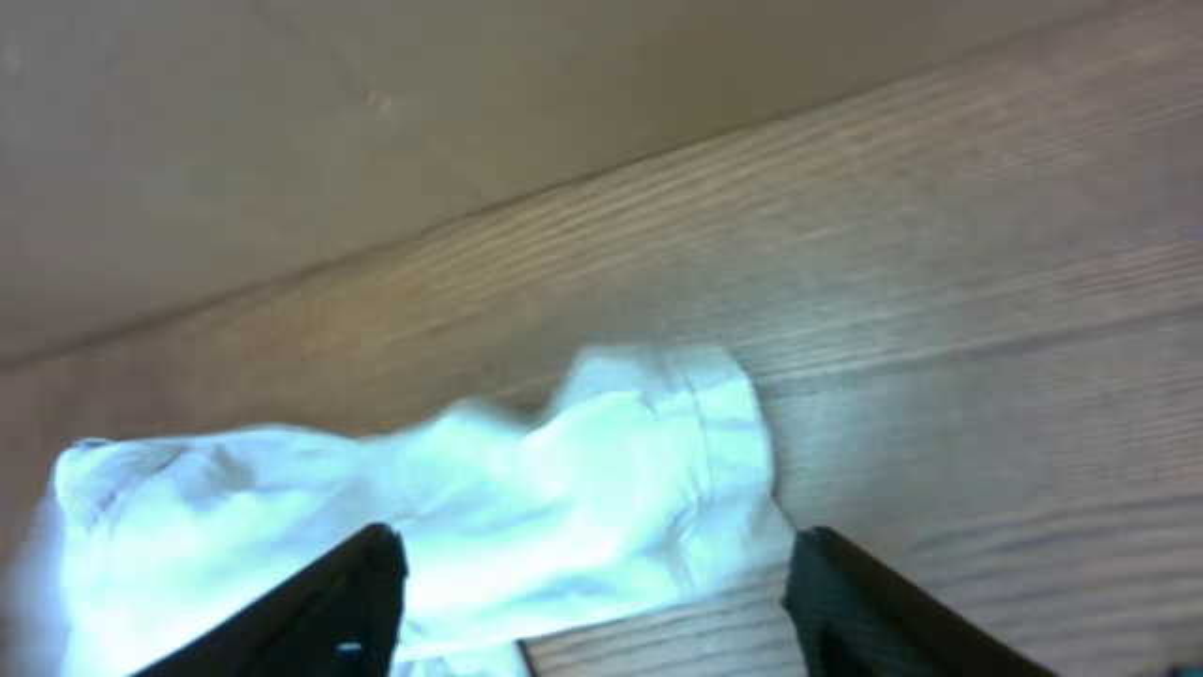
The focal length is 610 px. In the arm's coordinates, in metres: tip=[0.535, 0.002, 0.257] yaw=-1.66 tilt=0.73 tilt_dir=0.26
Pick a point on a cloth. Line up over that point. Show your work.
Cloth: at (583, 516)
Where the gripper would land: (738, 510)
Error right in the picture: about -0.081 m
Error up in the picture: about -0.003 m
Picture right, in the arm's axes = (cos(yaw), sin(yaw)) = (cos(-1.66), sin(-1.66)) = (-0.089, -0.996)
Picture up, in the arm's axes = (-sin(yaw), cos(yaw)) = (0.996, -0.089)
Move = error right * picture right + error up * picture up = -0.081 * (-0.089, -0.996) + (-0.003) * (0.996, -0.089) = (0.004, 0.081) m
Goal = tip + move = (0.535, 0.002) + (0.004, 0.081) = (0.539, 0.083) m
Length of the move = sqrt(0.004^2 + 0.081^2) = 0.081 m
Lined up before the move (within 0.02 m)? 0.081 >= 0.02, so no
